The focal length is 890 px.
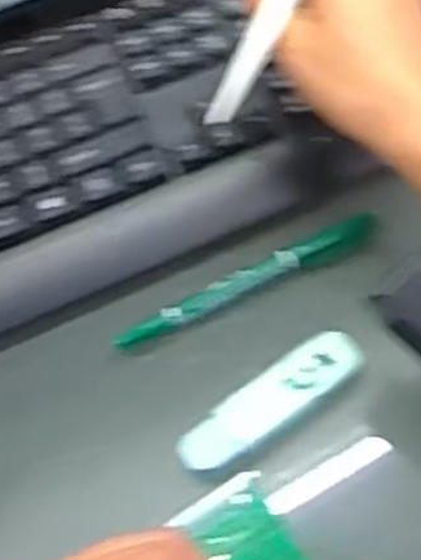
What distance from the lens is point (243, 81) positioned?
1.204 feet

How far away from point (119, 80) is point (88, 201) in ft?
0.248

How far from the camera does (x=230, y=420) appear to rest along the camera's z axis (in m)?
0.393

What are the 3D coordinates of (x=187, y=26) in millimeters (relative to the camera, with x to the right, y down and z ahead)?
(-13, -140, 481)

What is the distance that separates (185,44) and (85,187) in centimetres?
9.9

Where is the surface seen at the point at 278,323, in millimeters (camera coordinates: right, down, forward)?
(34, 21, 438)

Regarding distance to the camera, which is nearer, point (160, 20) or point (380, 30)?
point (380, 30)

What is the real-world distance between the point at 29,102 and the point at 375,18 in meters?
0.199

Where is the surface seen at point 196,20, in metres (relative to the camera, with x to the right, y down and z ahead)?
(-0.008, -0.144, 0.482)

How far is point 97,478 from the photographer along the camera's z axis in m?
0.420

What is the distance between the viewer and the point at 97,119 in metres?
0.466

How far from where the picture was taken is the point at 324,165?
456mm

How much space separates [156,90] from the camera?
0.474 meters

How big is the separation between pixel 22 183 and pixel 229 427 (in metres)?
0.161

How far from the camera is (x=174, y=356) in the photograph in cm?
43.3

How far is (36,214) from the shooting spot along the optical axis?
441 mm

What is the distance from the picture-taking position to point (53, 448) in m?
0.414

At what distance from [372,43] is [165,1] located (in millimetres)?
172

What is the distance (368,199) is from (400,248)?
31mm
